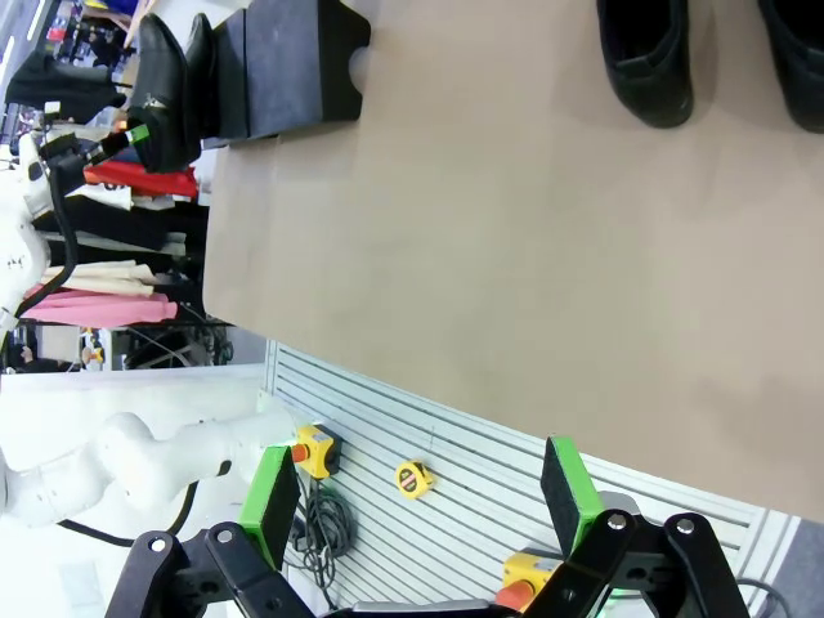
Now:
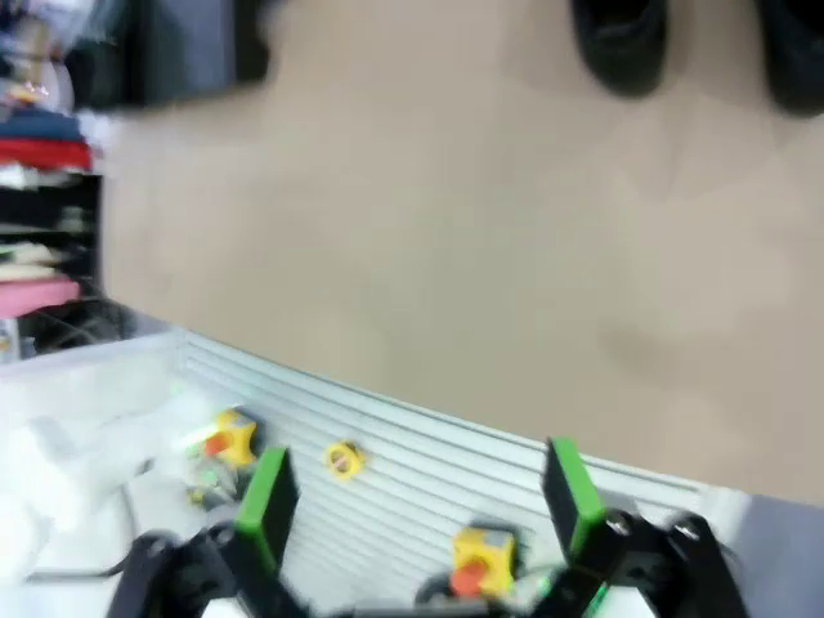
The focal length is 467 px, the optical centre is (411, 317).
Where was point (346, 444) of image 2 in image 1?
[415, 464]
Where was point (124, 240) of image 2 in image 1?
[224, 261]
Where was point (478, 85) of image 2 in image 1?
[536, 123]
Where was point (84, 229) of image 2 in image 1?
[187, 254]
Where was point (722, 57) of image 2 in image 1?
[750, 82]
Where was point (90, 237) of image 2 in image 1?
[194, 267]
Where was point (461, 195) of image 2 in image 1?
[521, 222]
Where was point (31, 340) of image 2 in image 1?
[124, 357]
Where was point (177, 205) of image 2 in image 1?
[274, 231]
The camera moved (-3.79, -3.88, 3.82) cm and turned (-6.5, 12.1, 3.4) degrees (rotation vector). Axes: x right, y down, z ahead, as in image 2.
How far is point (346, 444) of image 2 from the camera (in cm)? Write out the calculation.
In image 1: (415, 464)
Lens distortion: small
Corrected for the turn = (415, 464) rotated by (6.5, -12.1, -3.4) degrees = (324, 412)
Disparity in y = 412 - 444 = -32 px
Pixels from centre = 412 - 317 = 95 px
Depth = (focal length * move down - pixels from centre * move ahead) / disparity = (467 * (-3.88) - 95 * 3.82) / (-32) = (-1811.96 - 362.9) / (-32) = -2174.86 / (-32) = 68.0 cm
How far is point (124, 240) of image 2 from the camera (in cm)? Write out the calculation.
In image 1: (224, 261)
Lens distortion: too large to triangulate
Depth by eye ~ 74.7 cm
